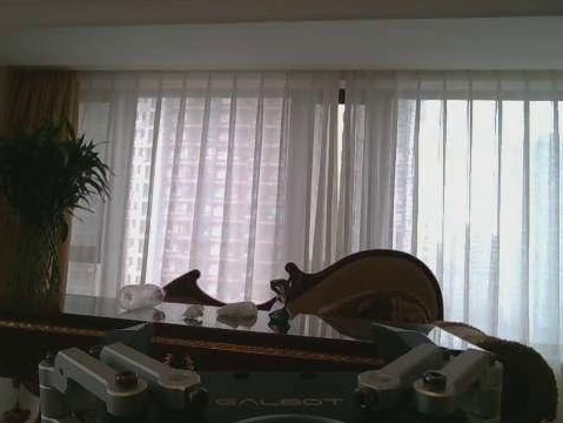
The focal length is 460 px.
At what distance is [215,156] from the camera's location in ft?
10.711

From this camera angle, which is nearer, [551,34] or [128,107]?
[551,34]

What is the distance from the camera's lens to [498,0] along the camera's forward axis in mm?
2337

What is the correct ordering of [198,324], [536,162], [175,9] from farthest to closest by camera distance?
[536,162]
[175,9]
[198,324]

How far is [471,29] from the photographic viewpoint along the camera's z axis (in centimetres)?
247.5

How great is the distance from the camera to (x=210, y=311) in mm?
1131

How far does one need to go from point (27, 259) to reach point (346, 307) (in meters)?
1.821

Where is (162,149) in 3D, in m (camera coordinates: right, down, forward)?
(-0.864, -0.447, 3.302)

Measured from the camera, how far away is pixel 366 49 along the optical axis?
280.4cm

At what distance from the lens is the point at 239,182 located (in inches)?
127.11

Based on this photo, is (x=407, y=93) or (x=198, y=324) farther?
(x=407, y=93)

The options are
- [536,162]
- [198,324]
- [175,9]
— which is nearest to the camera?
[198,324]

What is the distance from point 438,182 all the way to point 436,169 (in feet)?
0.290

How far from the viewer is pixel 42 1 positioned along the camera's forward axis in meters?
2.568

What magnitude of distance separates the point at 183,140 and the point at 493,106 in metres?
2.103

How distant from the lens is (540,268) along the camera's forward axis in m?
3.016

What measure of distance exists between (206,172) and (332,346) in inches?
98.21

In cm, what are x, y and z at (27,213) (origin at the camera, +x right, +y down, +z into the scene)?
(-146.8, 0.9, 254.0)

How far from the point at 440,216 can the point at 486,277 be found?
0.477 meters

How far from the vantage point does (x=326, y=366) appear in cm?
86.9

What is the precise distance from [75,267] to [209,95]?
1602mm

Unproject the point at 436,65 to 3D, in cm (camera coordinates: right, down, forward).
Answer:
(97.0, -92.0, 301.4)
